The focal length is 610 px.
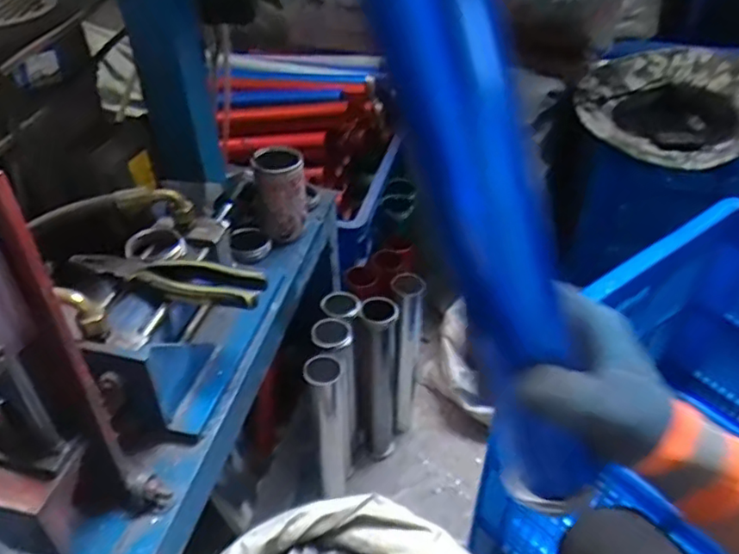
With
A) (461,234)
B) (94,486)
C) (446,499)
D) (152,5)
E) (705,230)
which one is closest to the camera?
(461,234)

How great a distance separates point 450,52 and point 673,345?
0.872 meters

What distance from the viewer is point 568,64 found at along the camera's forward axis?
1.059m

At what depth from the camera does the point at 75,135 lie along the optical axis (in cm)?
70.7

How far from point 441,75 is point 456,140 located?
2.9cm

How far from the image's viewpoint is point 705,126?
2.845 feet

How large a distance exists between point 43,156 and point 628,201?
2.772 ft

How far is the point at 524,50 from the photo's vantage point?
1.146 m

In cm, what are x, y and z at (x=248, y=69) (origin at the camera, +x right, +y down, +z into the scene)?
(-22.8, -39.3, 115.8)

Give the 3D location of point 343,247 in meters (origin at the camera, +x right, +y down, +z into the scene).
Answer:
(-0.042, -0.048, 0.986)

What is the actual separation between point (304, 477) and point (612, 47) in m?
0.896

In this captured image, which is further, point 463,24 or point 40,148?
point 40,148

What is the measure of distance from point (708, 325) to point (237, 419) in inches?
28.37

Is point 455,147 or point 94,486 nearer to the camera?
point 455,147

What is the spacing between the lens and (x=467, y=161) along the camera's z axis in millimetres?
268

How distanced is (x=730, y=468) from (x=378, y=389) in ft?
2.313

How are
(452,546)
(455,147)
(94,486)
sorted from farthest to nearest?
1. (452,546)
2. (94,486)
3. (455,147)

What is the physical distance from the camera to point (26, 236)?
0.356 metres

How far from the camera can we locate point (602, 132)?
36.85 inches

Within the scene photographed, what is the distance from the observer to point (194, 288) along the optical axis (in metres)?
0.577

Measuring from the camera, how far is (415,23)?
239 mm

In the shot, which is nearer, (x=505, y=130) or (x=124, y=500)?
(x=505, y=130)

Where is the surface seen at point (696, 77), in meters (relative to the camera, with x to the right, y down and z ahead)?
(0.486, -0.297, 0.905)
